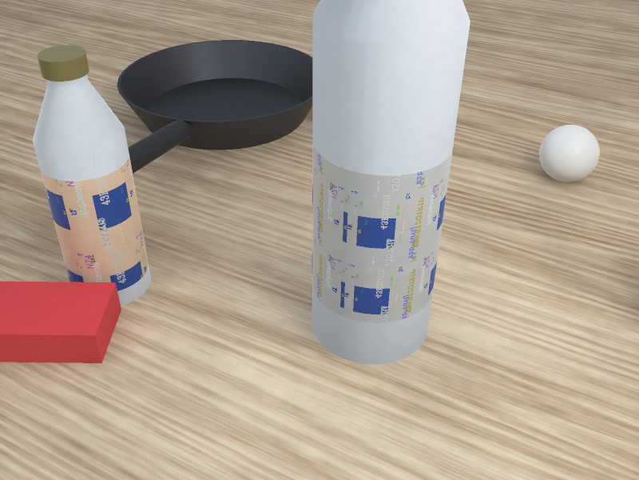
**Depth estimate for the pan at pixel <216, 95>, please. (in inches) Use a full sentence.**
By my estimate, the pan at pixel <216, 95> is 33 inches from the camera.

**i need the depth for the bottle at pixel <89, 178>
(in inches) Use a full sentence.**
The bottle at pixel <89, 178> is at a depth of 18 inches.

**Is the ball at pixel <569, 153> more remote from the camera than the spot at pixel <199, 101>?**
no

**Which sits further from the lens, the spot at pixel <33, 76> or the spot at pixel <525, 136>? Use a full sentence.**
Of the spot at pixel <525, 136> and the spot at pixel <33, 76>, the camera is farther from the spot at pixel <33, 76>.

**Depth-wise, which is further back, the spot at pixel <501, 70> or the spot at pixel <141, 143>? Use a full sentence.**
Between the spot at pixel <501, 70> and the spot at pixel <141, 143>, the greater distance from the camera belongs to the spot at pixel <501, 70>.

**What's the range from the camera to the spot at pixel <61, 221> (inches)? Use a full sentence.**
The spot at pixel <61, 221> lies at roughly 19 inches from the camera.

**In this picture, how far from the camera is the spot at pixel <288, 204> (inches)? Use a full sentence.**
Looking through the camera, the spot at pixel <288, 204> is about 26 inches away.

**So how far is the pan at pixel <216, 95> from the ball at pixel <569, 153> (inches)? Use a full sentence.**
The distance separating the pan at pixel <216, 95> and the ball at pixel <569, 153> is roughly 17 inches.

